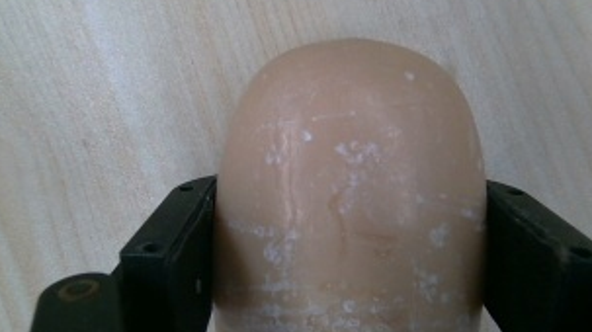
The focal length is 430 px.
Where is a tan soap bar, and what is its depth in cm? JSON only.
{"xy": [352, 198], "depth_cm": 7.0}
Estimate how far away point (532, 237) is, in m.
0.070
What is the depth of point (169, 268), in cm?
6.4
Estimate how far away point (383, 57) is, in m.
0.077
